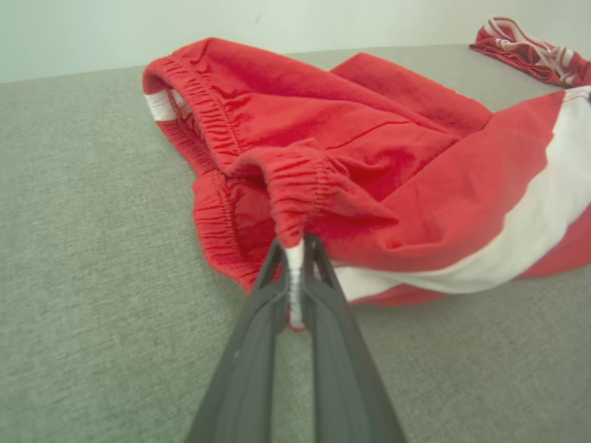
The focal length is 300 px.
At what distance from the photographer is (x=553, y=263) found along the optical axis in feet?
0.571

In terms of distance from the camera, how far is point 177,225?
15.9 centimetres

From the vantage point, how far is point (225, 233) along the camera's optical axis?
0.476ft

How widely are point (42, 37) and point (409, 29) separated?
67.2 centimetres

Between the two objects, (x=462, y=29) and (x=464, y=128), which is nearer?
(x=464, y=128)

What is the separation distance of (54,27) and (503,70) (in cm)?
62.5

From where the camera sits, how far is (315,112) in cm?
17.7

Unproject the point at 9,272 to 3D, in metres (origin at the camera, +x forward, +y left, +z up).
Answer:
(0.130, 0.135, -0.024)

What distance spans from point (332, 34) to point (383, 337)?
0.610 m

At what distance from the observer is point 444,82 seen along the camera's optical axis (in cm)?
33.9

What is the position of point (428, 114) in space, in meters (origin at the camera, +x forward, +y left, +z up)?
(0.194, -0.086, 0.069)

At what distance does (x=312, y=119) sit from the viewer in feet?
0.577

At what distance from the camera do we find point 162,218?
16.1 centimetres

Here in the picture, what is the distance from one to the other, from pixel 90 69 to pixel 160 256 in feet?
1.493

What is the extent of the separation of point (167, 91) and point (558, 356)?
0.903 ft

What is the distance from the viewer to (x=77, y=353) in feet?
0.374

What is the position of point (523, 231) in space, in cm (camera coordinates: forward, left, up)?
(13.4, -10.5, -0.5)

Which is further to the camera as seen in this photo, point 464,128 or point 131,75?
point 131,75

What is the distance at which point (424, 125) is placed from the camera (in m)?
0.184

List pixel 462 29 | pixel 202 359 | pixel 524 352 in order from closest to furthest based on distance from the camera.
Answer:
pixel 202 359 < pixel 524 352 < pixel 462 29

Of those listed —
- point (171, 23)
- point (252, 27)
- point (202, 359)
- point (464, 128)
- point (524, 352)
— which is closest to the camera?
point (202, 359)

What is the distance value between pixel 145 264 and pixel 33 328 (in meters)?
0.052

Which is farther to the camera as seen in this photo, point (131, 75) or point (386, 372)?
point (131, 75)
